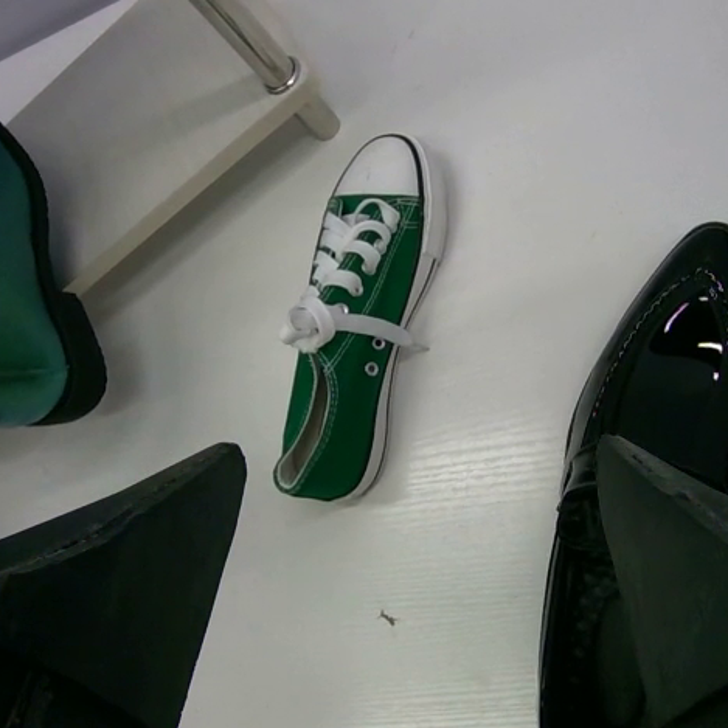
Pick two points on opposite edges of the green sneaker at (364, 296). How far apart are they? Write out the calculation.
Actual size ≈ 24.9 cm
Endpoints: (299, 496), (415, 142)
Size in the image = √((415 − 299)² + (496 − 142)²) = 373 px
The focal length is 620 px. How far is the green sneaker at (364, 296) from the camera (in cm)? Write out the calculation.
Depth = focal length × actual size ÷ size in the image = 620 × 24.9 ÷ 373 = 41.4 cm
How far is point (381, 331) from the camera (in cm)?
38.4
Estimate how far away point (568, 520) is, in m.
0.297
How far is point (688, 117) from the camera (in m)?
0.397
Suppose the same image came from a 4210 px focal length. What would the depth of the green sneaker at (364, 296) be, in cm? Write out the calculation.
Depth = focal length × actual size ÷ size in the image = 4210 × 24.9 ÷ 373 = 281.0 cm
